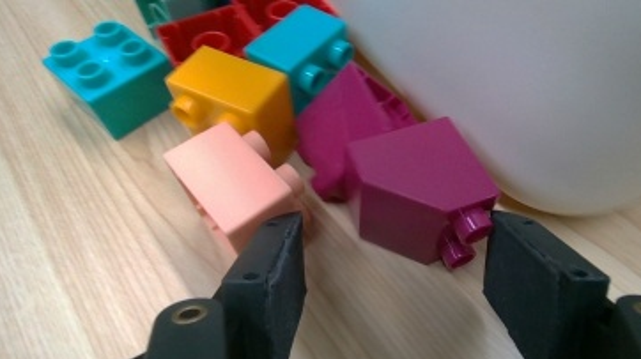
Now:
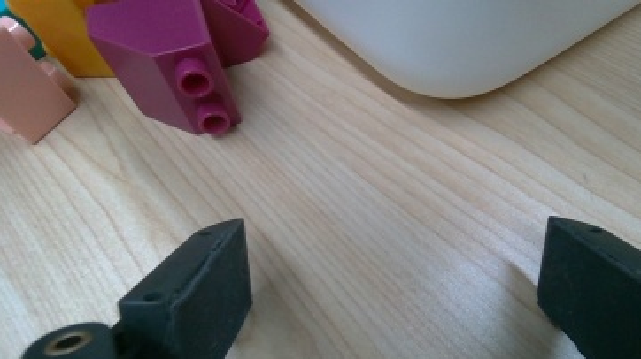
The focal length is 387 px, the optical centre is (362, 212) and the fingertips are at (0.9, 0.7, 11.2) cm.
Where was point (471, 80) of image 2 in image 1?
[590, 201]
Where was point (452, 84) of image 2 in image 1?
[571, 205]
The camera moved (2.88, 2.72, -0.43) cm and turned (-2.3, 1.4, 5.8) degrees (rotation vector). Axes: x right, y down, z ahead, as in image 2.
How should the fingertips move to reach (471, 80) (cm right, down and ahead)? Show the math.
In image 1: (590, 201)
Lens distortion: small
Without the rotation = (590, 201) rotated by (2.3, -1.4, -5.8) degrees = (575, 163)
Shift in x = 575 − 471 = 104 px
Pixels from centre = 575 − 362 = 213 px
Depth = (focal length × move right − pixels from centre × move ahead) ÷ shift = (387 × 2.88 − 213 × (-0.43)) ÷ 104 = (1114.56 − (-91.59)) ÷ 104 = 1206.15 ÷ 104 = 11.6 cm
Right of the camera = (x − centre x) × depth ÷ focal length = (471 − 362) × 11.6 ÷ 387 = 3.3 cm
Down from the camera = (y − centre y) × depth ÷ focal length = (80 − 212) × 11.6 ÷ 387 = -4.0 cm
From the fingertips = (right, down, depth) − fingertips = (3.3, -4.0, 11.6) − (0.9, 0.7, 11.2) = (2.4, -4.7, 0.4) cm
If I closed now, would that point be between the fingertips? no
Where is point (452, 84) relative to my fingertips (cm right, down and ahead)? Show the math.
In image 1: (571, 205)
Lens distortion: small
Without the rotation = (571, 205) rotated by (2.3, -1.4, -5.8) degrees = (557, 169)
Shift in x = 557 − 452 = 105 px
Pixels from centre = 557 − 362 = 195 px
Depth = (focal length × move right − pixels from centre × move ahead) ÷ shift = (387 × 2.88 − 195 × (-0.43)) ÷ 105 = (1114.56 − (-83.85)) ÷ 105 = 1198.41 ÷ 105 = 11.4 cm
Right of the camera = (x − centre x) × depth ÷ focal length = (452 − 362) × 11.4 ÷ 387 = 2.7 cm
Down from the camera = (y − centre y) × depth ÷ focal length = (84 − 212) × 11.4 ÷ 387 = -3.8 cm
From the fingertips = (right, down, depth) − fingertips = (2.7, -3.8, 11.4) − (0.9, 0.7, 11.2) = (1.8, -4.5, 0.2) cm
If I closed now, would that point be between the fingertips? no
